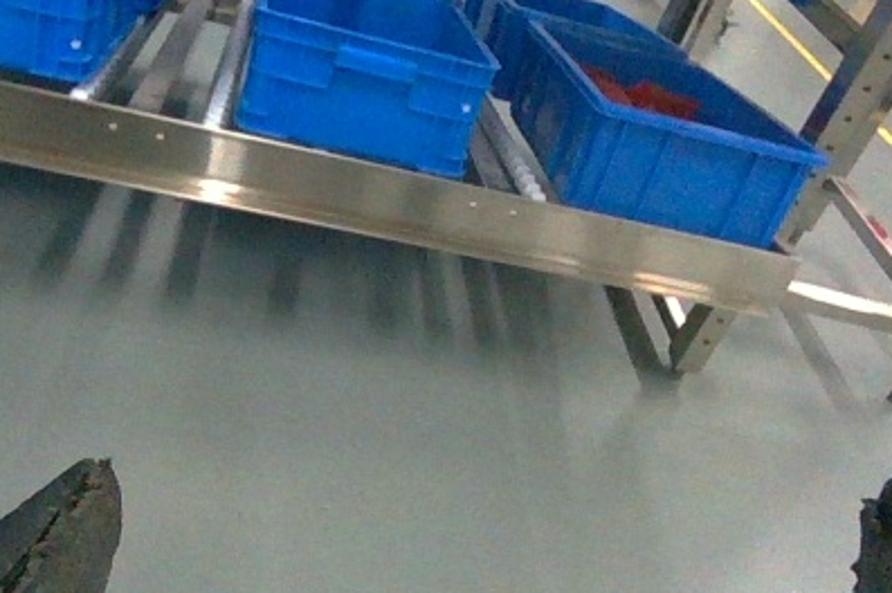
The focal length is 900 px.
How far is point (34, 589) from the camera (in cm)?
8.0
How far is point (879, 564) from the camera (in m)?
0.10
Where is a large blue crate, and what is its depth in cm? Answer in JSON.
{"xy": [369, 68], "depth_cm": 113.4}
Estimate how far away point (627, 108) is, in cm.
119.9
